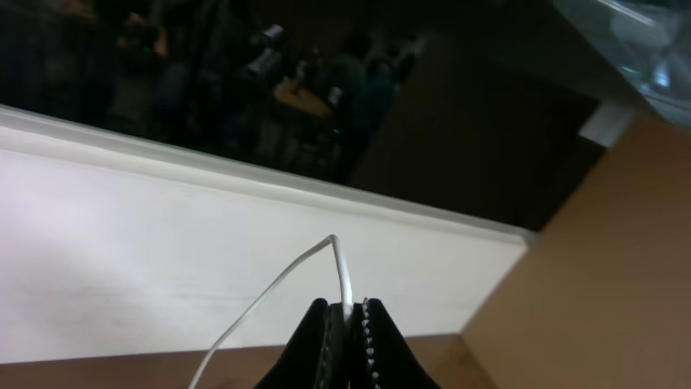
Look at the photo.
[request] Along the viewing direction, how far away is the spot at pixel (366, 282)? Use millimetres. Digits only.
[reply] 748
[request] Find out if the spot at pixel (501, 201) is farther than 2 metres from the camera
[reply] No
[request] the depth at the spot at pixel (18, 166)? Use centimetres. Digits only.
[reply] 37
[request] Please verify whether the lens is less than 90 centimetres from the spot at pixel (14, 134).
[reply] Yes
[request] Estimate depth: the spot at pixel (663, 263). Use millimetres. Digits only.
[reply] 736
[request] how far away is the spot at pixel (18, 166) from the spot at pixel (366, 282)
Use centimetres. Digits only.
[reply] 58
